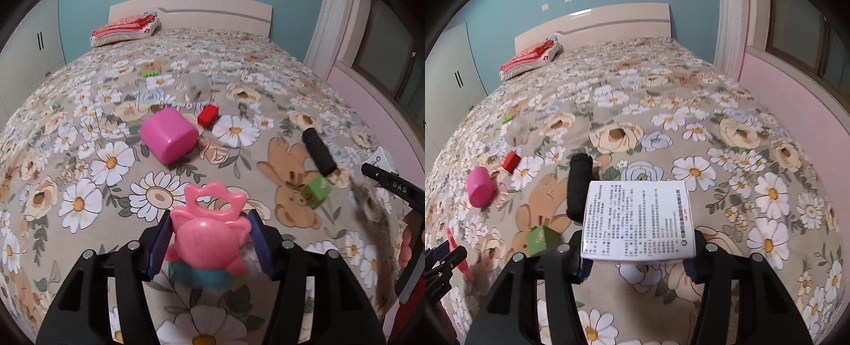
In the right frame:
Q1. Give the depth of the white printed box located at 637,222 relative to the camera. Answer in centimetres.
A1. The estimated depth of the white printed box located at 637,222 from the camera is 7.7 centimeters.

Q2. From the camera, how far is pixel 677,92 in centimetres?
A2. Pixel 677,92 is at a depth of 37.3 centimeters.

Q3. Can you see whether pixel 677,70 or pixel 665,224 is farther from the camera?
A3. As for pixel 677,70 and pixel 665,224, the farther away is pixel 677,70.

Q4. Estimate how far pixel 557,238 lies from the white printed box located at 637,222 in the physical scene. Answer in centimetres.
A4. The estimated distance from pixel 557,238 to the white printed box located at 637,222 is 13.5 centimeters.

